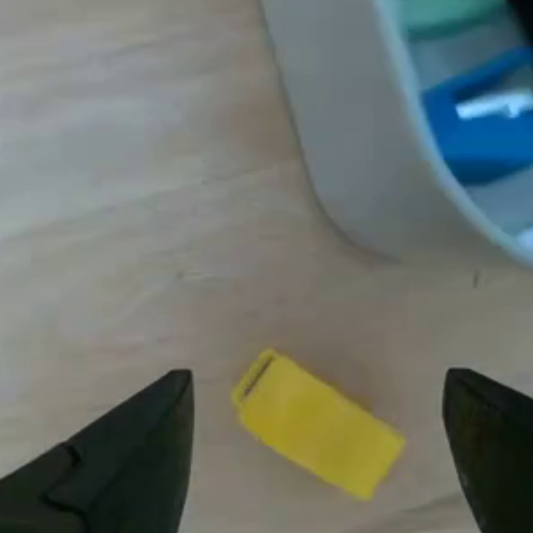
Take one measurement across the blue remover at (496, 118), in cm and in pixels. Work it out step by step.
True size ~ 2.4 cm
Opposite edges: (474, 71), (520, 167)
Apparent size = sqrt((520 - 474)**2 + (167 - 71)**2) = 106 px
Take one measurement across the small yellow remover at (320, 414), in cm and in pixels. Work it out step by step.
True size ~ 1.8 cm
Opposite edges: (291, 460), (337, 390)
Apparent size = sqrt((337 - 291)**2 + (460 - 390)**2) = 84 px
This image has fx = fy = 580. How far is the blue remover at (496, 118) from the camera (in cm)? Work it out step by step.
Depth = focal length * true size / apparent size = 580 * 2.4 / 106 = 13.1 cm
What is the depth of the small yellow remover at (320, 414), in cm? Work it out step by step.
Depth = focal length * true size / apparent size = 580 * 1.8 / 84 = 12.4 cm
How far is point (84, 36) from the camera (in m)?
0.142
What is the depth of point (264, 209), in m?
0.146
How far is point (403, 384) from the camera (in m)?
0.150
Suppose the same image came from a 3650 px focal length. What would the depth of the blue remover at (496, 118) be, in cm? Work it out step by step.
Depth = focal length * true size / apparent size = 3650 * 2.4 / 106 = 82.6 cm
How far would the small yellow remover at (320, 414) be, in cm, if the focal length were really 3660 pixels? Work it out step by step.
Depth = focal length * true size / apparent size = 3660 * 1.8 / 84 = 78.4 cm
